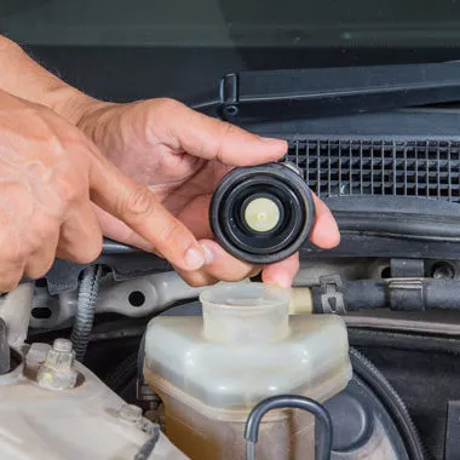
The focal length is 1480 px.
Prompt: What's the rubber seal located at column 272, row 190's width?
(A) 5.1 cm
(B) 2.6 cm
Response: (A)

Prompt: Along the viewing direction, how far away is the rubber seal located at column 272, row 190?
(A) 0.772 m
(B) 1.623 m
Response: (A)

